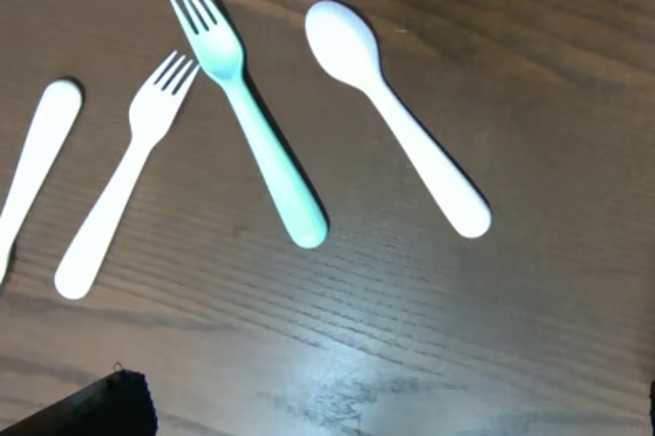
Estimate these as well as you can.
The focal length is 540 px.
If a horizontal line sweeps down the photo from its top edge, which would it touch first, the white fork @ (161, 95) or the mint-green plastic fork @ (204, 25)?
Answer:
the mint-green plastic fork
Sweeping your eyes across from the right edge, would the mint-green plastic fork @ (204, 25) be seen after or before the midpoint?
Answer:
after
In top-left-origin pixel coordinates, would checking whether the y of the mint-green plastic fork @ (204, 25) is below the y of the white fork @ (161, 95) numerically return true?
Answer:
yes
